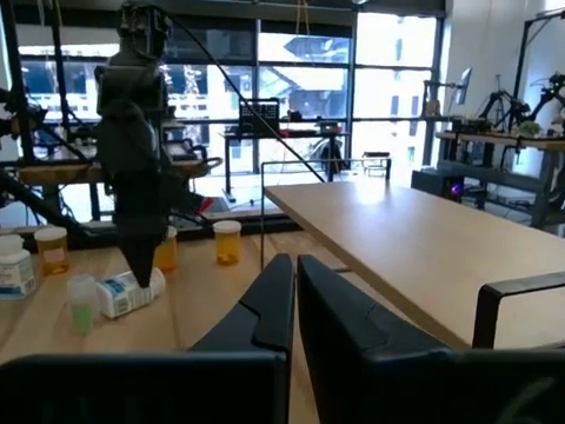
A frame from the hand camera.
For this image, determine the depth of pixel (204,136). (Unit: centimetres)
380.0 centimetres
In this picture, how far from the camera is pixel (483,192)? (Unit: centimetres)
367.5 centimetres
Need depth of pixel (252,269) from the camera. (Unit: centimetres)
61.6 centimetres
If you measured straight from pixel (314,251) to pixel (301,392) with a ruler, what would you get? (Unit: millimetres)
356 millimetres
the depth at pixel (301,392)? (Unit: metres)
0.353 metres
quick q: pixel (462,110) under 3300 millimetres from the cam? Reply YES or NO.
NO
